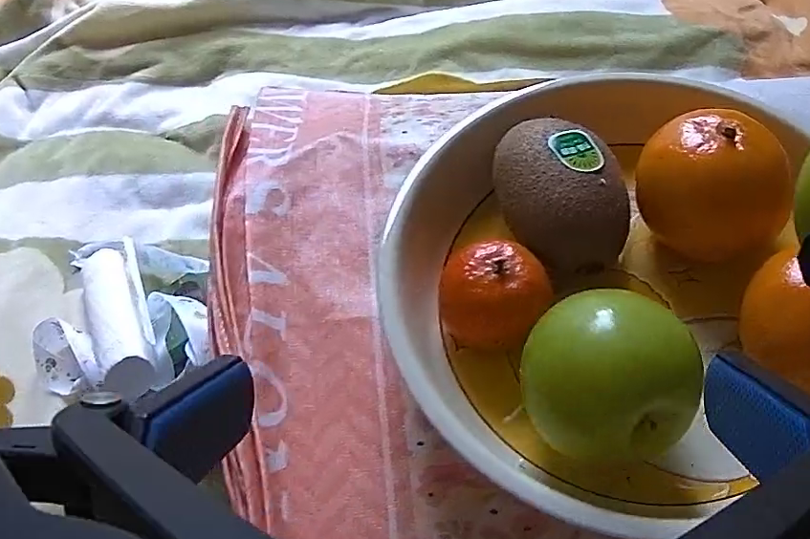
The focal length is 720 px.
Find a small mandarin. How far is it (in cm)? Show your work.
Location: (493, 291)
Edge pixels: (456, 343), (522, 247)
Size in the image = √((522 − 456)² + (343 − 247)²) = 116 px
Real size ≈ 3.9 cm
Depth = focal length × real size ÷ size in the image = 720 × 3.9 ÷ 116 = 24.2 cm
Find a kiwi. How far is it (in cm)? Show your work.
Location: (560, 192)
Edge pixels: (504, 222), (625, 183)
Size in the image = √((625 − 504)² + (222 − 183)²) = 127 px
Real size ≈ 4.6 cm
Depth = focal length × real size ÷ size in the image = 720 × 4.6 ÷ 127 = 26.1 cm
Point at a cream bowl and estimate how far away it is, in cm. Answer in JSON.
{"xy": [413, 195], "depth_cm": 25.9}
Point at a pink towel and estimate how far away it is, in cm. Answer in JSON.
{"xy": [296, 262], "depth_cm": 28.0}
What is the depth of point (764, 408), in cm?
11.2
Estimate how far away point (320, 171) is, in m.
0.31
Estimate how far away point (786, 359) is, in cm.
21.0
